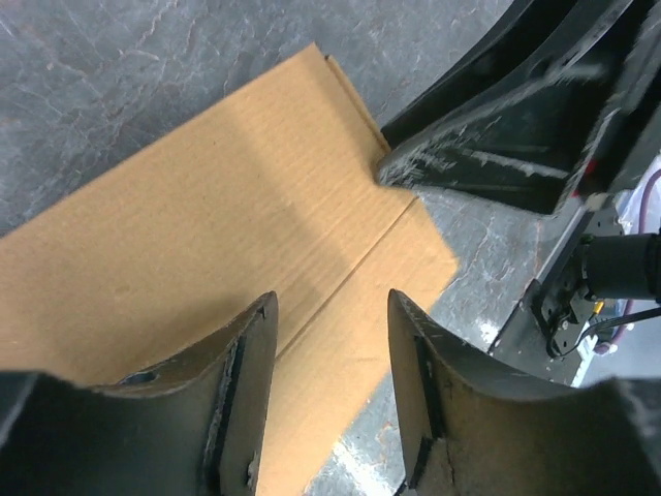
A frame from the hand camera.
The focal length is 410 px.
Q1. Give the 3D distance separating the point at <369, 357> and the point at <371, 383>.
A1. about 0.5 inches

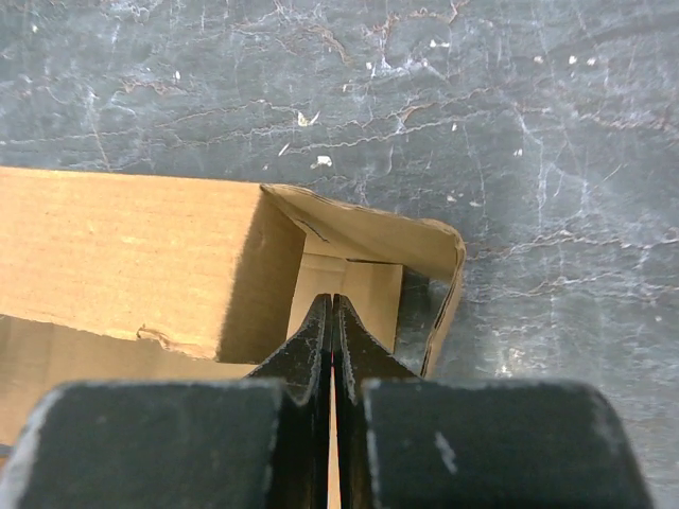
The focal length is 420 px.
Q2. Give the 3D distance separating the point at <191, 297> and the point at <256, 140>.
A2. about 5.1 inches

